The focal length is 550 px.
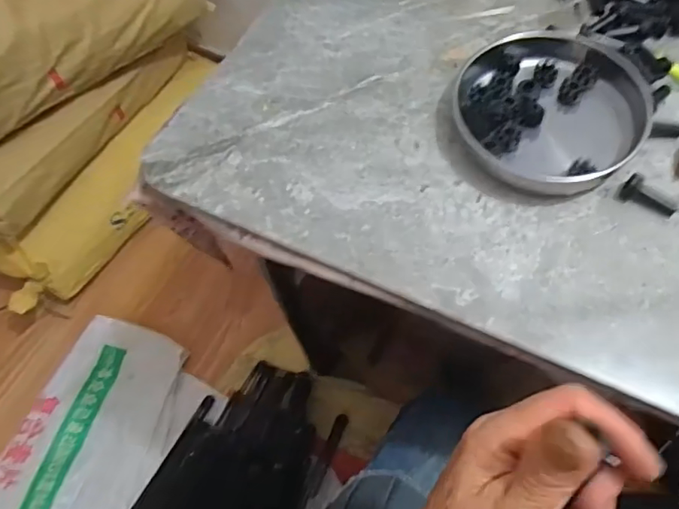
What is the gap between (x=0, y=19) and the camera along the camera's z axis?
939 mm

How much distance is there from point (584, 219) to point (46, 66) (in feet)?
3.35

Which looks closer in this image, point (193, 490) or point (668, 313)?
point (668, 313)

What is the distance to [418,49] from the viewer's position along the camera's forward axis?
1.481 feet

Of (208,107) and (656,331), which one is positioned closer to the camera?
(656,331)

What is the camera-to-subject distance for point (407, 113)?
42.6 cm

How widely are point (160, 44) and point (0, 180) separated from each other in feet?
1.35

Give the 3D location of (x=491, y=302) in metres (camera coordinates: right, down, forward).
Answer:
(0.100, 0.031, 0.346)

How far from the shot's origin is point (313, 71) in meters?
0.45

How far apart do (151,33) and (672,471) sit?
130.5cm

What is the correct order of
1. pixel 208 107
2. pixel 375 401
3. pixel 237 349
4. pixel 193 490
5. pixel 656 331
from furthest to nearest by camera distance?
1. pixel 237 349
2. pixel 375 401
3. pixel 193 490
4. pixel 208 107
5. pixel 656 331

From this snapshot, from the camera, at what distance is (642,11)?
426mm

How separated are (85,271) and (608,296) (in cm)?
115.6

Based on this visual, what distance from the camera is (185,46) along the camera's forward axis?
1.28 m

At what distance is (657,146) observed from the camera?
38.8 cm

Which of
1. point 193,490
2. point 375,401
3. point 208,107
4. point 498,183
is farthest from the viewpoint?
point 375,401

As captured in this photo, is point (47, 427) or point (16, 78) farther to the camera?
point (47, 427)

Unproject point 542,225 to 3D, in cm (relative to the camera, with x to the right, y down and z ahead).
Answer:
(14.4, -2.0, 36.7)

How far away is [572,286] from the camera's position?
0.34m

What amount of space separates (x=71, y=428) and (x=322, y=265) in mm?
948

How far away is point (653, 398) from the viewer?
311 millimetres

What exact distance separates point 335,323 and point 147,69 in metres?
0.69

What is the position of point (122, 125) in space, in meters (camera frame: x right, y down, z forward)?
(-0.455, -0.279, 1.241)
